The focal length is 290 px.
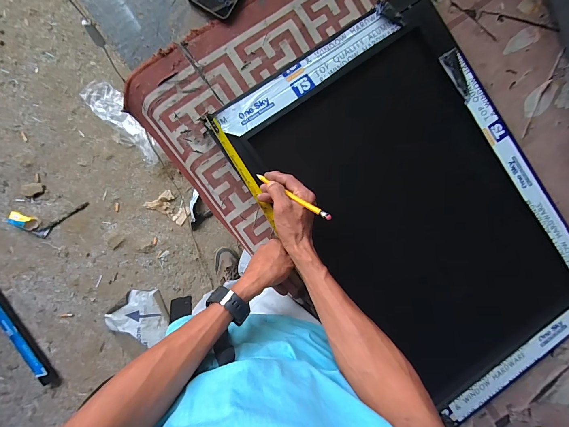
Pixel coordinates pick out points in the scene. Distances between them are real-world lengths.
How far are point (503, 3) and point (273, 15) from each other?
437 mm

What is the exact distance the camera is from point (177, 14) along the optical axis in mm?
502

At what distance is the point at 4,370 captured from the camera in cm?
111.9

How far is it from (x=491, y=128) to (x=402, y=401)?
488mm

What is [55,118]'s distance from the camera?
3.807 ft

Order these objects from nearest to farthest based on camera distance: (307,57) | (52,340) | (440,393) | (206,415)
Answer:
(206,415) → (307,57) → (440,393) → (52,340)

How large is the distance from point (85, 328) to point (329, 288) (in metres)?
1.21

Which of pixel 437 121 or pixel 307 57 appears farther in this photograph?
pixel 437 121

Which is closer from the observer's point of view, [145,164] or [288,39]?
[288,39]

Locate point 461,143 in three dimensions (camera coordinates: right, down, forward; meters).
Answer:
(0.337, -0.133, 0.561)

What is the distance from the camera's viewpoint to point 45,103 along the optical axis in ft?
3.81

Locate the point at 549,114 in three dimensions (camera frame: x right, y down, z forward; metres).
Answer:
(0.509, -0.191, 0.567)

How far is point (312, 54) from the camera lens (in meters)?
0.50

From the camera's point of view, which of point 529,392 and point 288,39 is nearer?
point 288,39

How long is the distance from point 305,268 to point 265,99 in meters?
0.29

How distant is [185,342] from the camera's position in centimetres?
32.8

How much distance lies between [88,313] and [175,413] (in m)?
1.11

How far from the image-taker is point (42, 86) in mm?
1165

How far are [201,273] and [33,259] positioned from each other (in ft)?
2.10

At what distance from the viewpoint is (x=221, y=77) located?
507 mm

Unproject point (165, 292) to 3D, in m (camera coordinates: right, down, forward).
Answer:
(-0.492, 0.328, 1.218)

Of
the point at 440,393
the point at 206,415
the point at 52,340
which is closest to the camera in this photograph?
the point at 206,415

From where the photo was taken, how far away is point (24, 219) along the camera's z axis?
3.672 ft
